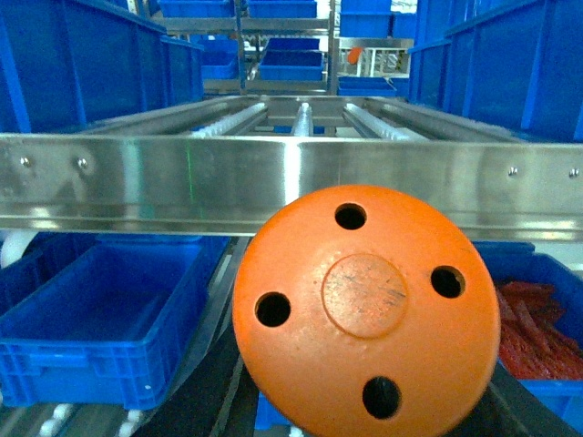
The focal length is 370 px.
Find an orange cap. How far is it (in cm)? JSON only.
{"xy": [364, 304], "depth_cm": 6.4}
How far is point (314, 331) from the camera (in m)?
0.064
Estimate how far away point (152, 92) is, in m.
0.725
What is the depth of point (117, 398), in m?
0.691
